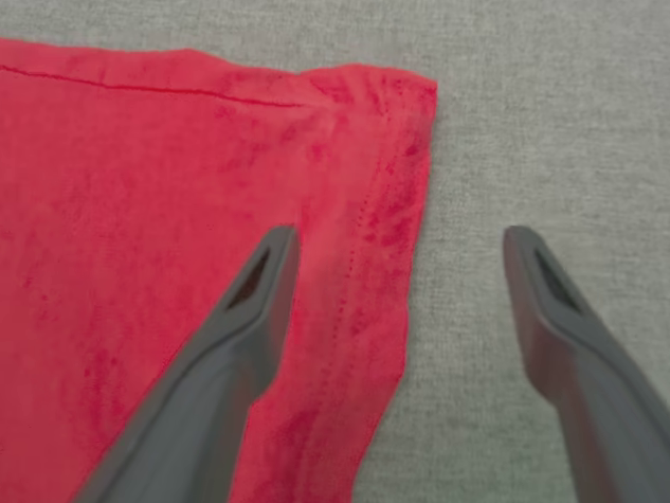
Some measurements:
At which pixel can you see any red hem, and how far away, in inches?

x=396, y=185, 6.0 inches

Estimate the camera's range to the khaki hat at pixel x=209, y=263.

I don't see the khaki hat anywhere in the frame.

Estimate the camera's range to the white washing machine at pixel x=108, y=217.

I don't see any white washing machine in this image.

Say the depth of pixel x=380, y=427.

The distance from the camera to pixel x=380, y=427 is 5.4 inches.

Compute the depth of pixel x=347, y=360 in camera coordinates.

From the lens, pixel x=347, y=360 is about 5.5 inches away.

